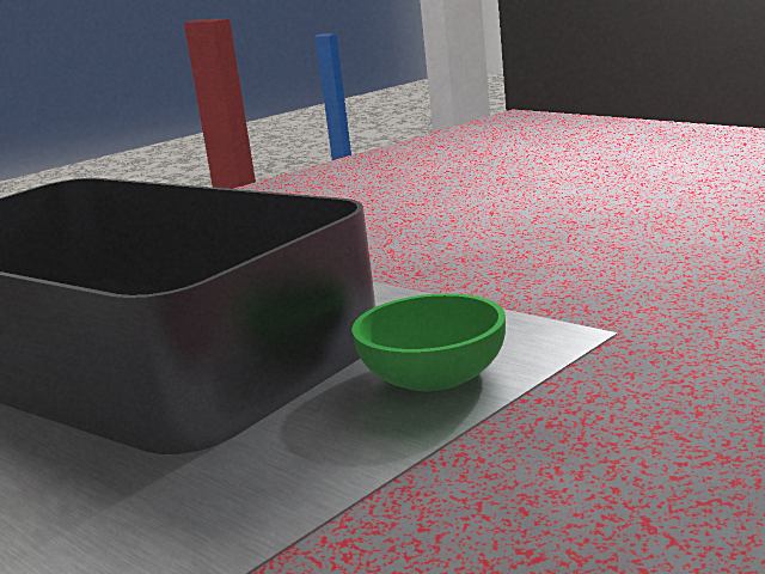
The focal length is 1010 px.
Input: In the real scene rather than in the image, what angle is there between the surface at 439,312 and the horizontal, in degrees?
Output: 77 degrees.
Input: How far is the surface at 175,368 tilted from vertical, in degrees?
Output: 0 degrees.
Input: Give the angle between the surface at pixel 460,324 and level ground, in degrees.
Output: 62 degrees.
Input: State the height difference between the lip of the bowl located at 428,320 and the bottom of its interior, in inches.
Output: 1.0 inches.
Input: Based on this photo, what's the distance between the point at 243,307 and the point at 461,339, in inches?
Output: 5.2 inches.
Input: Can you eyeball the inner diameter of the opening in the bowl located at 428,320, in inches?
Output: 2.9 inches.
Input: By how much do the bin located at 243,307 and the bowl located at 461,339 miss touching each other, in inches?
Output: 0.4 inches.
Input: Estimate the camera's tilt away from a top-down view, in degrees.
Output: 71 degrees.
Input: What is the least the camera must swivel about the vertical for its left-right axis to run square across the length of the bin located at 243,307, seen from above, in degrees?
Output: 51 degrees.
